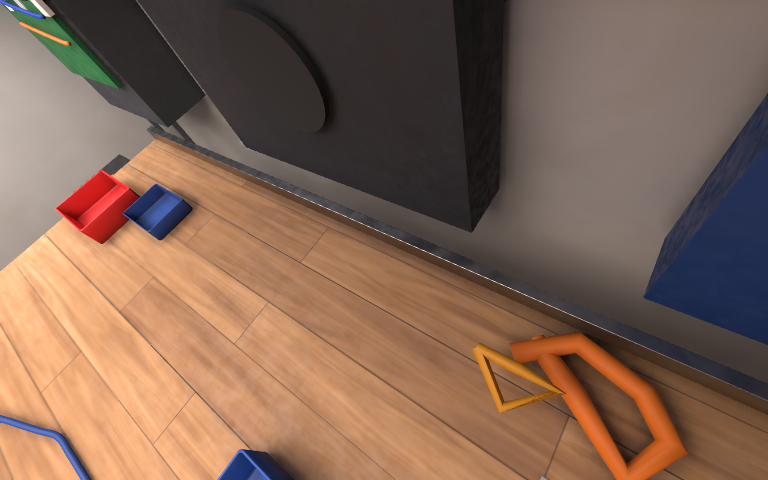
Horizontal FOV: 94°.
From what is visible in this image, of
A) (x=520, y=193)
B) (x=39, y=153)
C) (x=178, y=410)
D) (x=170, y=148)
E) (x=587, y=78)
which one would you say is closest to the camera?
(x=587, y=78)

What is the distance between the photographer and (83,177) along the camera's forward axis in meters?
2.28

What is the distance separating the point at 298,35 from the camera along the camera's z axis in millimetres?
734

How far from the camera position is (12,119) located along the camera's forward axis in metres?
1.94

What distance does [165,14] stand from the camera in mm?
975

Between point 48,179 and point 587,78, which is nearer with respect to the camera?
point 587,78

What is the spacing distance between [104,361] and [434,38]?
1.21m

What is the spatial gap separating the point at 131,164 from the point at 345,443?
5.080ft

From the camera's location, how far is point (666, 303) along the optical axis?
0.74 m

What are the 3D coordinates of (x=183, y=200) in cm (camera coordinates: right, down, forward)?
(-71.4, -14.1, 126.8)

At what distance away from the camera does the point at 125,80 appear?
149.7 cm

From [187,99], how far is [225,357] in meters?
1.37

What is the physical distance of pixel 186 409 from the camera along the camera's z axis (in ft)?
2.90

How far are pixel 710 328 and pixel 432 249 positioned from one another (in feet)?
2.81

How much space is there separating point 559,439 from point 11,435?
1.38 meters

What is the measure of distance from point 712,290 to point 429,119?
1.976 ft

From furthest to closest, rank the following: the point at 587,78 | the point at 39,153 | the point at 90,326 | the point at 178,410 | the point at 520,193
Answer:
the point at 39,153 → the point at 90,326 → the point at 520,193 → the point at 178,410 → the point at 587,78

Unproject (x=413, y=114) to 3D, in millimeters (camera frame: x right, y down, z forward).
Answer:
(60, -255, 724)

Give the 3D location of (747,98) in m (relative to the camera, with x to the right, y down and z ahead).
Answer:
(0.571, -0.222, 0.560)

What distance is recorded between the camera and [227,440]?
0.82 metres

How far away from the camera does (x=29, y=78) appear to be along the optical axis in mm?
1931

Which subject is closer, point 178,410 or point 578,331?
point 578,331
